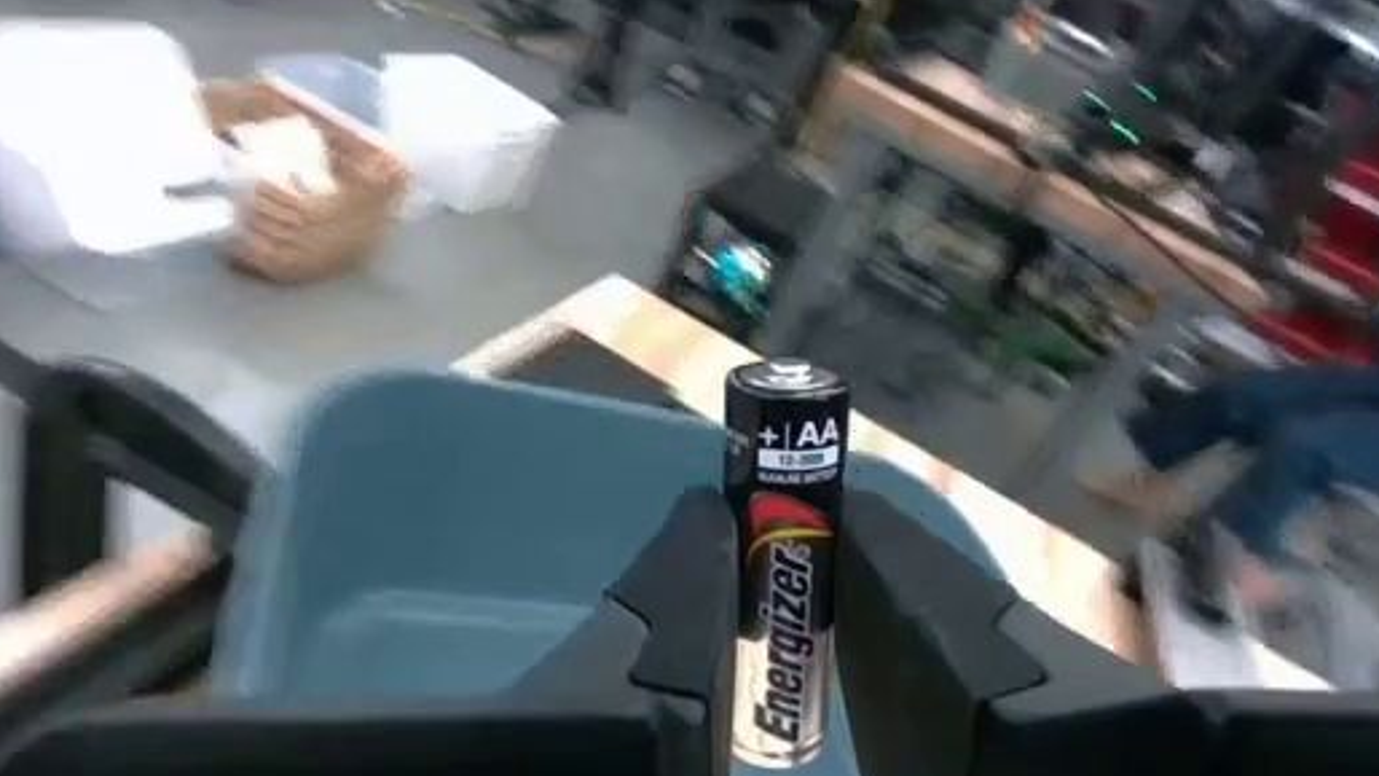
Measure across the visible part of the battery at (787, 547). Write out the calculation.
Actual span ≈ 4.8 cm
Edge pixels: (787, 361), (787, 766)
Apparent span = 766 - 361 = 405 px
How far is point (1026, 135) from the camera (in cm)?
156.7
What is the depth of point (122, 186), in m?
1.461
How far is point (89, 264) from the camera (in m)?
1.488
